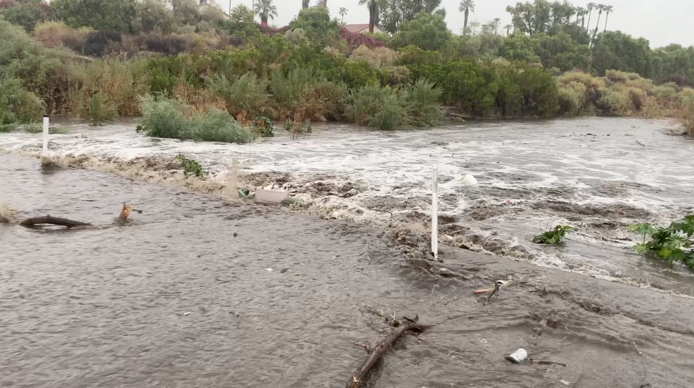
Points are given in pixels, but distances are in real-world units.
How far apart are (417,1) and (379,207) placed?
2385 inches

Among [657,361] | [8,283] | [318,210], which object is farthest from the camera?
[318,210]

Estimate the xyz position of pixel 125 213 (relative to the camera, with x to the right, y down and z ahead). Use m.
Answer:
(-2.22, 0.20, 5.54)

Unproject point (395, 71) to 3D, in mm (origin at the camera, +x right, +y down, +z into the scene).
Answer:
(2043, -5141, 23234)

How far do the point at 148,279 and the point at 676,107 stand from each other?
3146 centimetres

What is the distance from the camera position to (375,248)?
4.95 metres

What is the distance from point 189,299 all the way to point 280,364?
3.53ft

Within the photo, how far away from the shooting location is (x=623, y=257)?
5.11 m

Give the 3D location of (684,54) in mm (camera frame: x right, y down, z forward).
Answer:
(38438, -15923, 62969)

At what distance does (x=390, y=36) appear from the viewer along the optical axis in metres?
52.9

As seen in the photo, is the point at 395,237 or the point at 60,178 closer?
the point at 395,237

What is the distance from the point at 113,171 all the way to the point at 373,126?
11137mm

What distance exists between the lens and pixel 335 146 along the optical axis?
41.6 ft

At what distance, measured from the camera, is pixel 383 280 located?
4234 mm

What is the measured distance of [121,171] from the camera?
8.32m

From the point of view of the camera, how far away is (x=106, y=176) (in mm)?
7891

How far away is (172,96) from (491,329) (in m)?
15.4

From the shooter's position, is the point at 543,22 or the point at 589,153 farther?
the point at 543,22

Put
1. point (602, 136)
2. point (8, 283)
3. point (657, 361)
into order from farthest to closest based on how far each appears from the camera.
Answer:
1. point (602, 136)
2. point (8, 283)
3. point (657, 361)

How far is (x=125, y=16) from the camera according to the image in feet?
120

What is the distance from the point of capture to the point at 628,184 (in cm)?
888

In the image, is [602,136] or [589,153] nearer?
[589,153]

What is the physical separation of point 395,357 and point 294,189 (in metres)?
4.76
